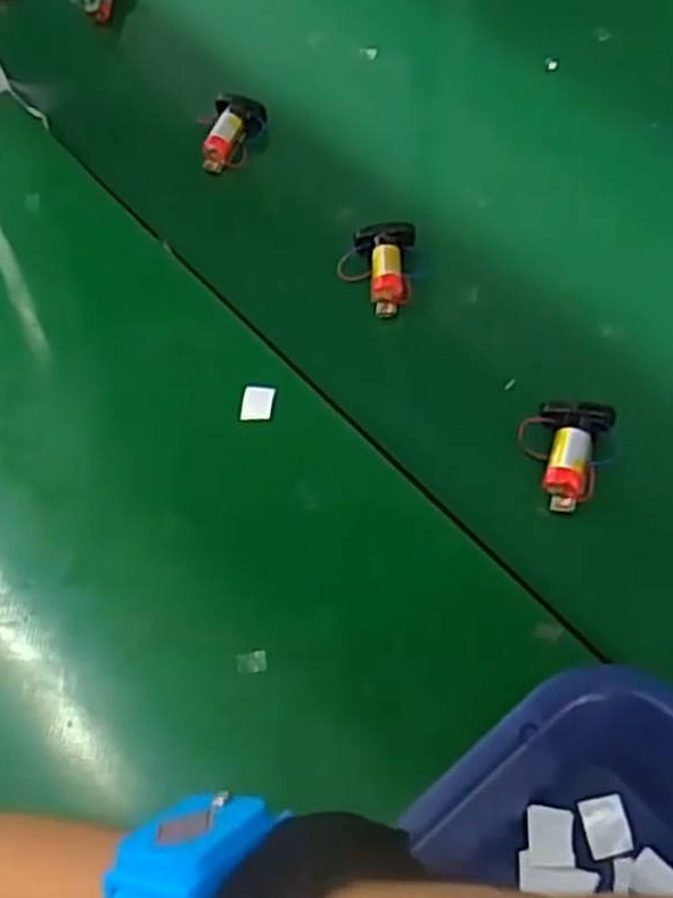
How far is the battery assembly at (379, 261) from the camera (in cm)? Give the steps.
Endpoints: (380, 223), (380, 319)
True size ≈ 5.2 cm
Size in pixels = 319 - 223 = 96 px
Focal length ≈ 880 px
Depth = focal length · true size / size in pixels = 880 · 5.2 / 96 = 47.7 cm
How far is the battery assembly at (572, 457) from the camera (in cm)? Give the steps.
Endpoints: (566, 401), (566, 514)
True size ≈ 5.2 cm
Size in pixels = 514 - 401 = 113 px
Depth = focal length · true size / size in pixels = 880 · 5.2 / 113 = 40.5 cm
